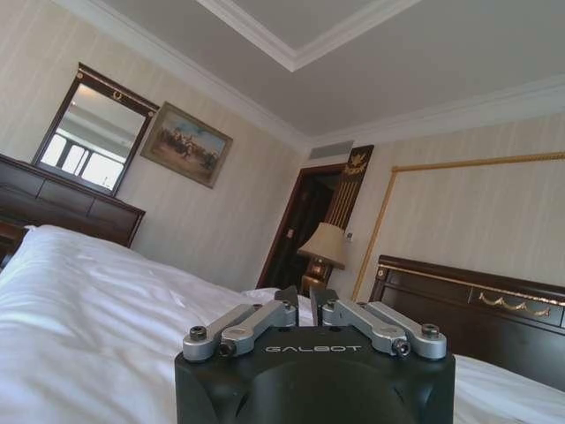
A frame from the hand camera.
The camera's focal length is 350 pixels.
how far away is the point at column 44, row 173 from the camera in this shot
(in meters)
Approx. 2.596 m
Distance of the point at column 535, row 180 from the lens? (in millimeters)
Approx. 2041 mm
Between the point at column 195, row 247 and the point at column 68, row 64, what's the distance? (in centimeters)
Approx. 205.1 cm
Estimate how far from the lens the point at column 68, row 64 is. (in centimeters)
Approx. 305.0 cm
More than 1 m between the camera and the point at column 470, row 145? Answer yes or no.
Yes
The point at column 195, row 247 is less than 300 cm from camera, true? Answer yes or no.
No
